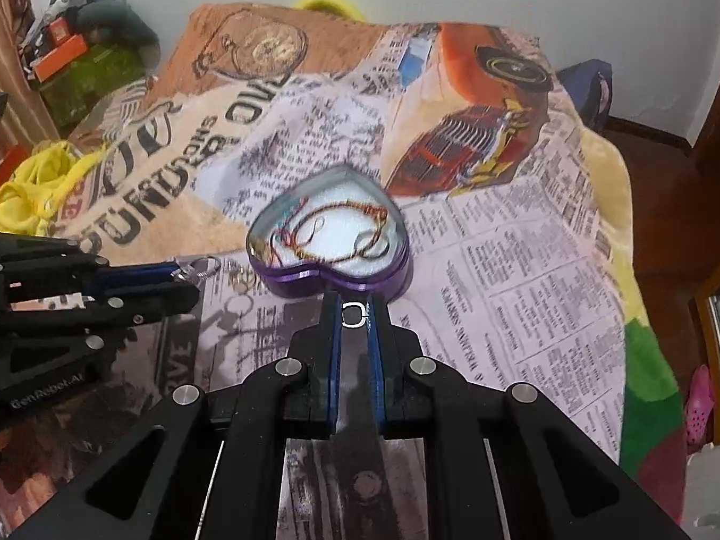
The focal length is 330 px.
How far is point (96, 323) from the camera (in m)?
0.091
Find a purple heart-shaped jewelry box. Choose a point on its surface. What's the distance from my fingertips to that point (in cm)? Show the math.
Where the fingertips would meet: at (350, 313), depth ≈ 12.9 cm
Purple heart-shaped jewelry box: at (336, 231), depth ≈ 21.2 cm
Ahead = object depth − fingertip depth = 21.2 − 12.9 = 8.3 cm
Right of the fingertips ≈ -0.9 cm
Down from the fingertips ≈ -3.1 cm
Straight-line distance = √(ahead² + right² + down²) = √(8.3² + (-0.9)² + (-3.1)²) = 8.9 cm
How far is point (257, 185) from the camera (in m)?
0.268
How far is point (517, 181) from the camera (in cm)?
25.1
